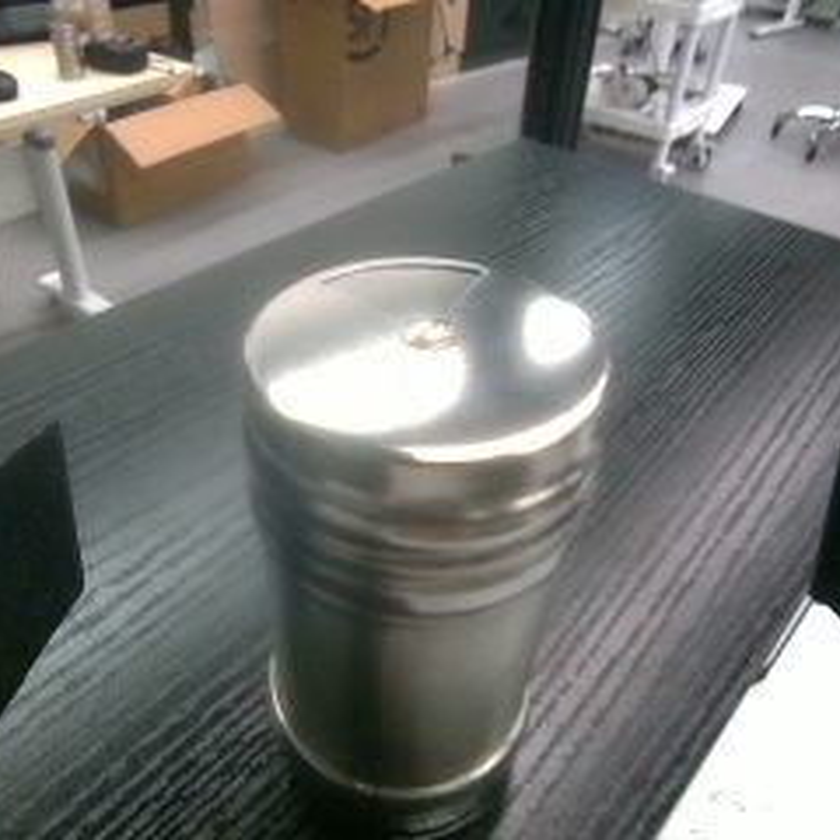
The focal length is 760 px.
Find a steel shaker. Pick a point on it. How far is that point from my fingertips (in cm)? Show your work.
Where the fingertips would meet: at (433, 472), depth ≈ 11.4 cm
Steel shaker: at (425, 365), depth ≈ 7.9 cm
Forward = object depth - fingertip depth = 7.9 - 11.4 = -3.5 cm
Right of the fingertips ≈ -0.4 cm
Down from the fingertips ≈ -1.3 cm
Straight-line distance = √(forward² + right² + down²) = √((-3.5)² + (-0.4)² + (-1.3)²) = 3.8 cm
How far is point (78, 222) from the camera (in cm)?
221.2
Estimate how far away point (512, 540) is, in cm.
7.7
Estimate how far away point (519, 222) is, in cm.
29.1
